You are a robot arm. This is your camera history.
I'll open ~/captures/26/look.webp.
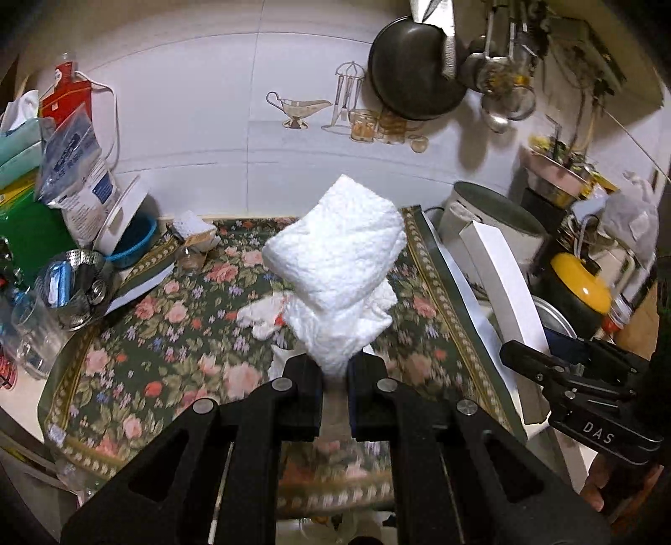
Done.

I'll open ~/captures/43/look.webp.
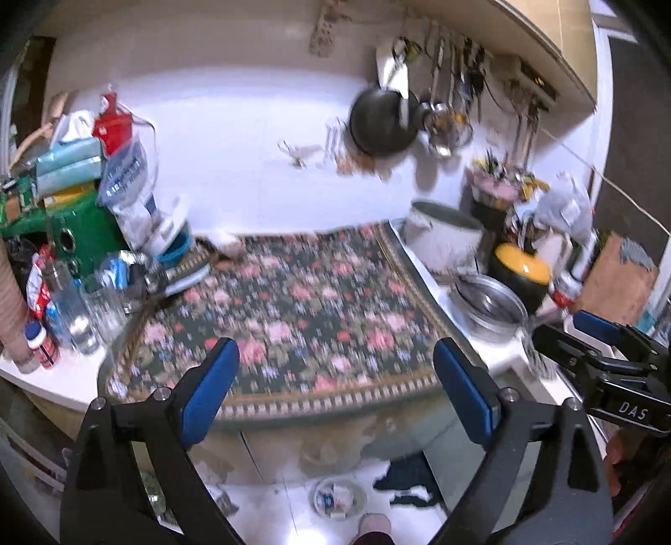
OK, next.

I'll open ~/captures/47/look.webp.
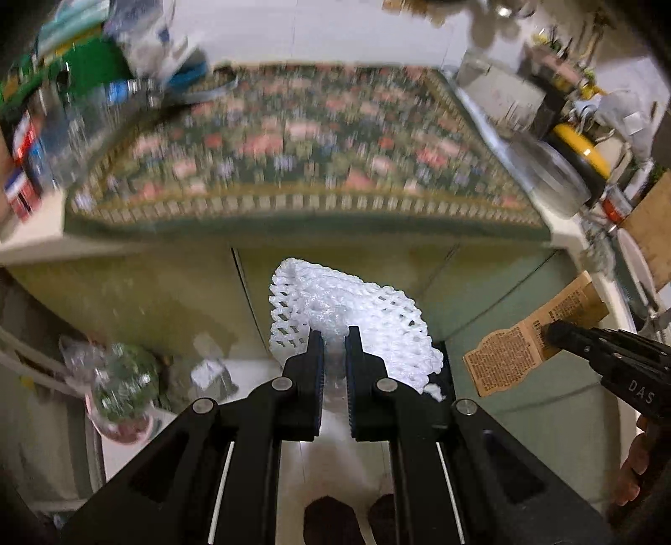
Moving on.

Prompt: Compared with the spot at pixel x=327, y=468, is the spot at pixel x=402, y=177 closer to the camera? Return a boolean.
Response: True

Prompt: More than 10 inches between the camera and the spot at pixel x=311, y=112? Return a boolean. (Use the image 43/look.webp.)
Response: True

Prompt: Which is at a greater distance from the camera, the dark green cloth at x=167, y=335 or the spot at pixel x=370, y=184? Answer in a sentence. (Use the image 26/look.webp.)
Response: The spot at pixel x=370, y=184 is the more distant one.

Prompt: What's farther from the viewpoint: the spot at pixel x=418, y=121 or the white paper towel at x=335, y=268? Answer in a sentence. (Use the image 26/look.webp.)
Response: That would be the spot at pixel x=418, y=121.

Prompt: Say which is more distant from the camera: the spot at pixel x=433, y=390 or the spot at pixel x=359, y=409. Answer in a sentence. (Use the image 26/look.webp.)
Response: The spot at pixel x=433, y=390 is further away.

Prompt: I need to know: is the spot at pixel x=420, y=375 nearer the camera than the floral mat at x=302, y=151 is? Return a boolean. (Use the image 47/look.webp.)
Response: True

